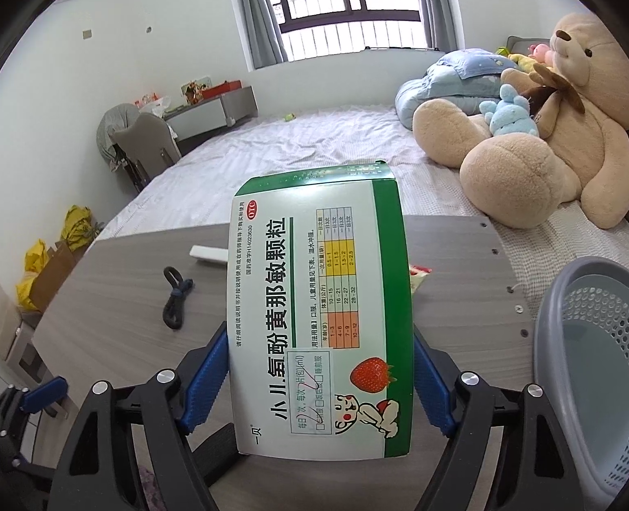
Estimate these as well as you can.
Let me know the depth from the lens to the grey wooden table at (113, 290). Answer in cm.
28.2
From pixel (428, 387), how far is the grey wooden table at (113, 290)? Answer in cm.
40.1
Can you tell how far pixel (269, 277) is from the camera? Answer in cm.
10.4
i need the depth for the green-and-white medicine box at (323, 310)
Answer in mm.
96
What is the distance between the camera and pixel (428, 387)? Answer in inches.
3.0
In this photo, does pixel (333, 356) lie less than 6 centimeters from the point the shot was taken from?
No.
